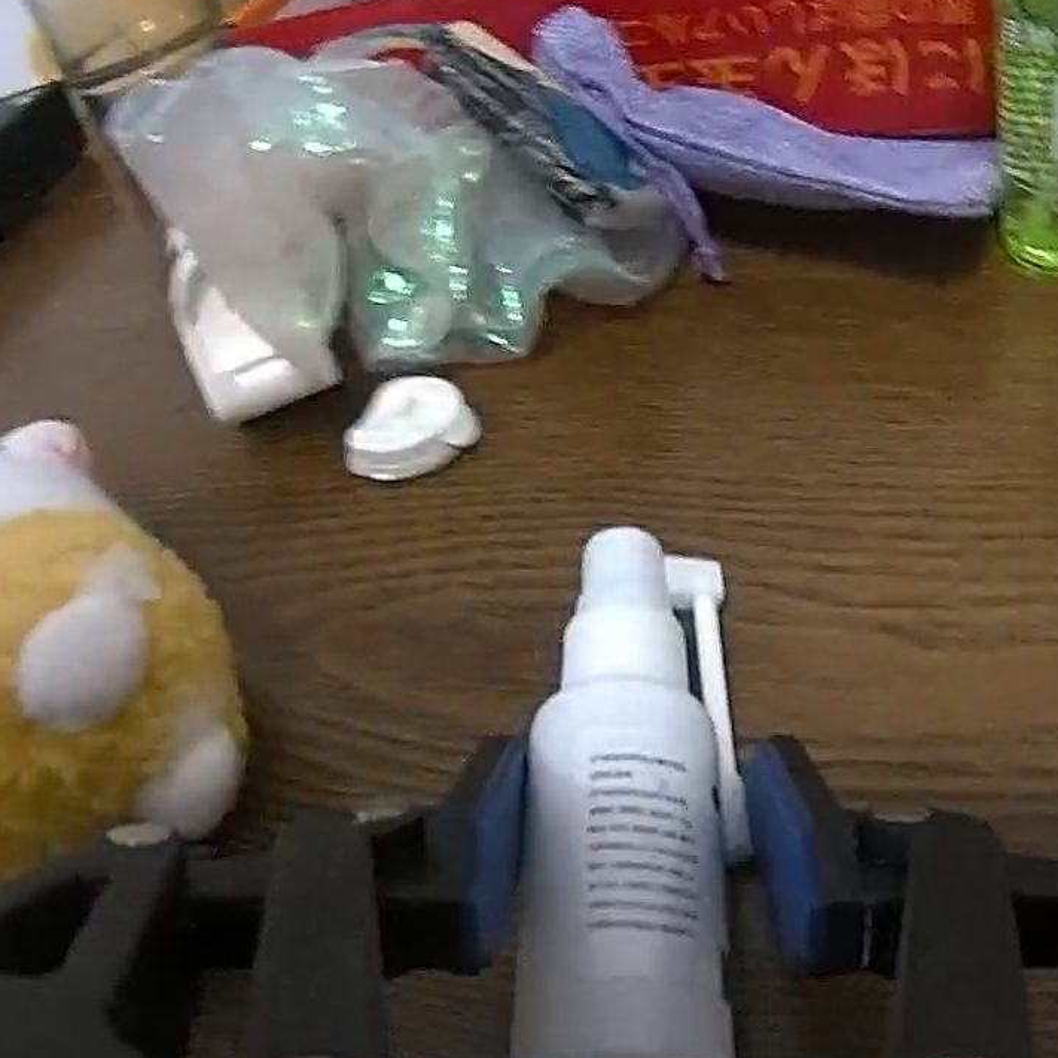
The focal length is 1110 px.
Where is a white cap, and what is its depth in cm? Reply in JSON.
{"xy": [411, 432], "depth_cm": 24.0}
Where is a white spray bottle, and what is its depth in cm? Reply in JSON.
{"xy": [634, 860], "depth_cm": 12.0}
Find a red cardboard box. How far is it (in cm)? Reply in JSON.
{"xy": [787, 27], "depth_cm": 29.8}
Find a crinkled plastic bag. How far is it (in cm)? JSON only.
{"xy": [374, 191], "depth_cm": 23.1}
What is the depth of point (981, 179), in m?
0.253
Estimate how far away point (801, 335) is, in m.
0.256
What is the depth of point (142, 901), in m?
0.076
